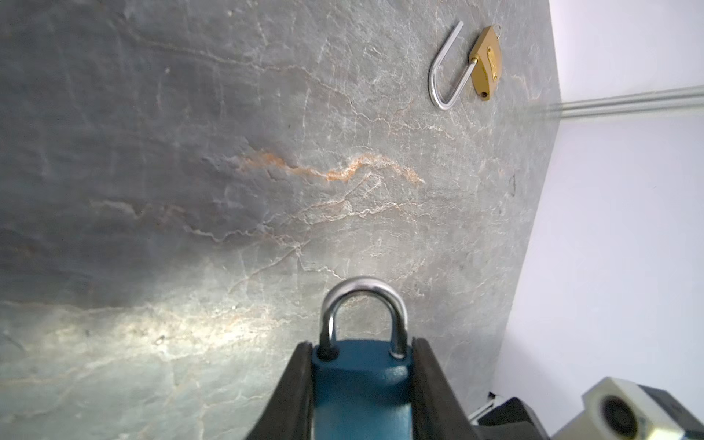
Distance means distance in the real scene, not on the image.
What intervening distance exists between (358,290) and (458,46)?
27.3 centimetres

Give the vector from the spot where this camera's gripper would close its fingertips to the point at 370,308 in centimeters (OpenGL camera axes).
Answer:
(1.3, -2.7, -13.0)

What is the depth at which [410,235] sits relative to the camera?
24.9 cm

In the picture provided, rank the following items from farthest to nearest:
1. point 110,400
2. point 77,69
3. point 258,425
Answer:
point 110,400 → point 77,69 → point 258,425

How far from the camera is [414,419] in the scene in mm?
80

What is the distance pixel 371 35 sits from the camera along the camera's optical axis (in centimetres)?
17.7

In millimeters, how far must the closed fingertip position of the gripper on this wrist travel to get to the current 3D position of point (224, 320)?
85

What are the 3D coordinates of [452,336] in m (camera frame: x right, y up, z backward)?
(0.141, -0.164, -0.365)

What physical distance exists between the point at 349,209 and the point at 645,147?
0.77 meters

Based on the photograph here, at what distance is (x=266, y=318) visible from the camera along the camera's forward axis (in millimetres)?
155

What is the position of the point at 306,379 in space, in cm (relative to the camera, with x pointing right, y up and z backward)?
(-1.5, -4.6, -7.5)

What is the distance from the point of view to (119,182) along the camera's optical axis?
10.1 centimetres

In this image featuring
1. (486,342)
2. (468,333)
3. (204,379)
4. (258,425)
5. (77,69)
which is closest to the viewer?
(258,425)

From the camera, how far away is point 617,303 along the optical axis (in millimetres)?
522

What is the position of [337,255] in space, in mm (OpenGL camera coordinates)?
(-14, -27, -187)

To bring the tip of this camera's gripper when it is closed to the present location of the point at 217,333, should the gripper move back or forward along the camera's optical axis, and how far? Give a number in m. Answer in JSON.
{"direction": "forward", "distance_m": 0.042}

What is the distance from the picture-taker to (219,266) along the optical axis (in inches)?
5.18

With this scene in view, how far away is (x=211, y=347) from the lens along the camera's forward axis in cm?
13.5

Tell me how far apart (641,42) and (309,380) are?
0.78 m

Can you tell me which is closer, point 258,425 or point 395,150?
point 258,425

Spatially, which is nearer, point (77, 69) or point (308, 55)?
point (77, 69)

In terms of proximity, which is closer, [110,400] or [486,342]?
[110,400]

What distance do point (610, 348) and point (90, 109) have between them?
0.81 m

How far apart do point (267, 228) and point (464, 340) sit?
38.8 cm

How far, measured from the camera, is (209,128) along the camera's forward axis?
0.12 meters

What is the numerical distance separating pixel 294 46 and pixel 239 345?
165mm

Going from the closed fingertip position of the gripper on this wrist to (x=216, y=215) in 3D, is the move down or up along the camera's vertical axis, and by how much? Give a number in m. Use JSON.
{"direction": "up", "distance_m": 0.052}
